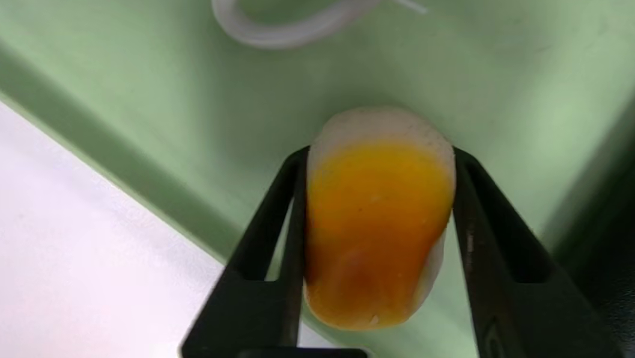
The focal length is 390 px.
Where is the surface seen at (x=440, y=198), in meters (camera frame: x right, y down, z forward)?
(0.032, 0.005, 0.100)

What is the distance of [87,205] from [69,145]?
28 mm

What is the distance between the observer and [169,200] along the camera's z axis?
138 mm

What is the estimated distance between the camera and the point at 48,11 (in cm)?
11.6

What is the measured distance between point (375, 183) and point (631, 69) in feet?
0.30

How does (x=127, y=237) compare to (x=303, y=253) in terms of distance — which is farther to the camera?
(x=127, y=237)

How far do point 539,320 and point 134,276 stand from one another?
14.4 centimetres

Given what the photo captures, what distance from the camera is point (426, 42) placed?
0.374 ft

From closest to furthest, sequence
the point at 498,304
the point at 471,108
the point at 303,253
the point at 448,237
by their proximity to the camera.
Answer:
the point at 498,304 → the point at 303,253 → the point at 471,108 → the point at 448,237

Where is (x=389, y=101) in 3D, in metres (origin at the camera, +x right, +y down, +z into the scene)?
(0.023, -0.025, 0.122)

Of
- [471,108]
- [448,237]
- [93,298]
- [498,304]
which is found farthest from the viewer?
[93,298]

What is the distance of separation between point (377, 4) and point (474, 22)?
29mm

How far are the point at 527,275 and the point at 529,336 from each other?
0.065ft

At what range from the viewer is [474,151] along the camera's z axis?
5.03 inches

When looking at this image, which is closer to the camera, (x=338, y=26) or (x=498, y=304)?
(x=498, y=304)

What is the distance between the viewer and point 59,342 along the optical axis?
175 millimetres

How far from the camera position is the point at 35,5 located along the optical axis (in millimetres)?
116

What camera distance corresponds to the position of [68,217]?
0.484 ft

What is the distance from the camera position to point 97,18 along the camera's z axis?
11.6 cm

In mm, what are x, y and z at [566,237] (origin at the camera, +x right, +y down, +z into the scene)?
(93, 22, 138)

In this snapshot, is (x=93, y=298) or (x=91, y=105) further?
(x=93, y=298)

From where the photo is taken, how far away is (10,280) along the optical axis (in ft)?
0.53

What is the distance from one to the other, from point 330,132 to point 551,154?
78mm
